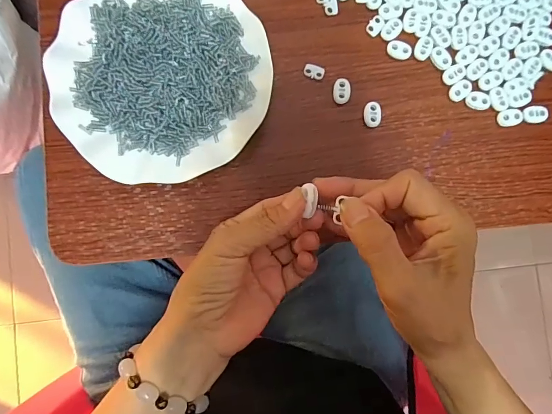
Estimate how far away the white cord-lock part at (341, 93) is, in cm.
34.1
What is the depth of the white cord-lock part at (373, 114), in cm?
34.1
